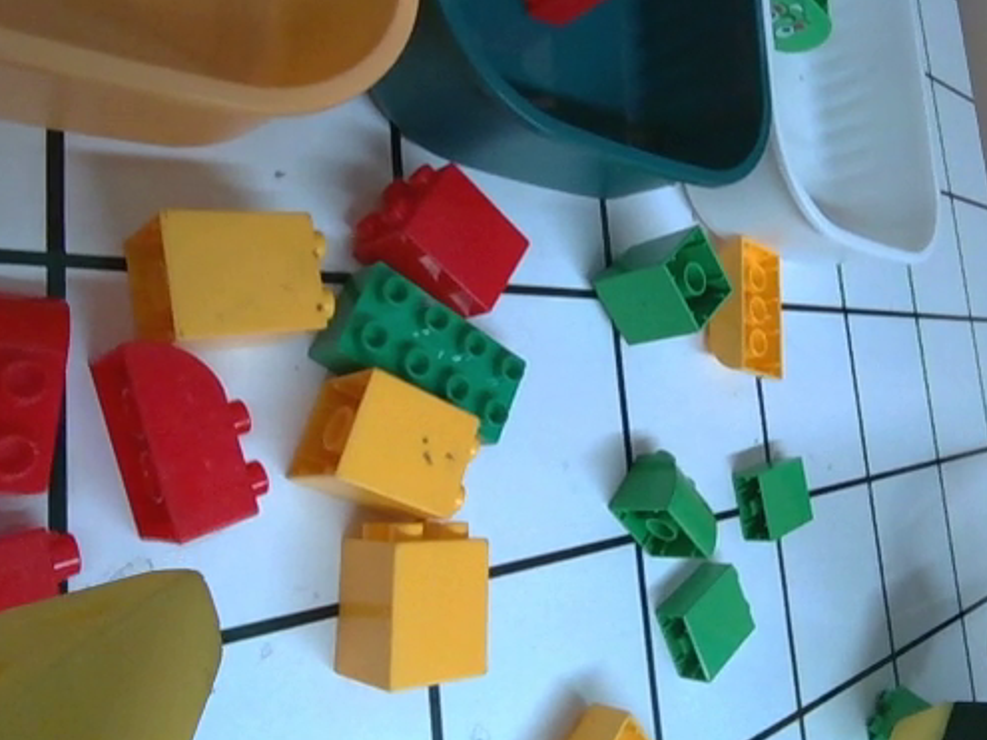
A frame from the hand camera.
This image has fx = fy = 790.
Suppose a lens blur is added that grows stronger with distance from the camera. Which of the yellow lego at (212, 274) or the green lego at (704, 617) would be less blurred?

the yellow lego

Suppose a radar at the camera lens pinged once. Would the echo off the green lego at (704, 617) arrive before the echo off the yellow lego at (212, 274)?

no

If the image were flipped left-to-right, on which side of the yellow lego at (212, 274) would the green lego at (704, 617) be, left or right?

left

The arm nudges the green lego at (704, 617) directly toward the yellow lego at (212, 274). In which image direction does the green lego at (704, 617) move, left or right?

left

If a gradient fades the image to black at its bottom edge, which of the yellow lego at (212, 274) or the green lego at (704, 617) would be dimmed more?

the green lego

